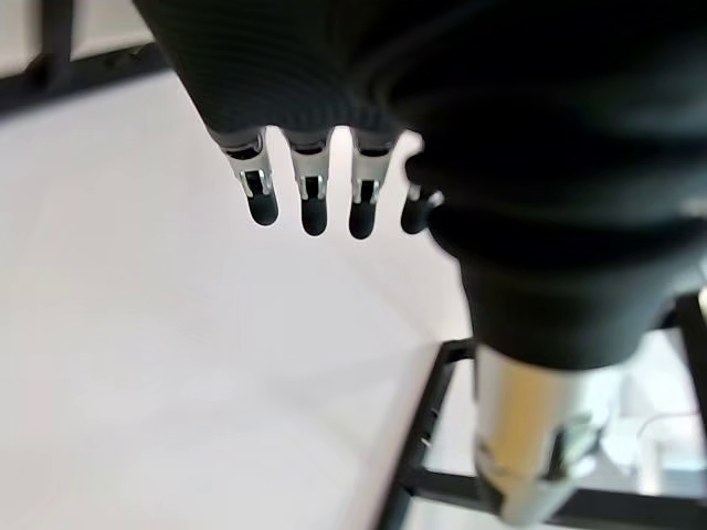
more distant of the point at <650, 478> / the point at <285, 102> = point at <650, 478>
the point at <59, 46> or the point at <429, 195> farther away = point at <59, 46>
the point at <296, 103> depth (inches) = 3
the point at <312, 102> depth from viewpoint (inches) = 3
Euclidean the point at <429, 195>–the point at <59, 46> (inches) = 15
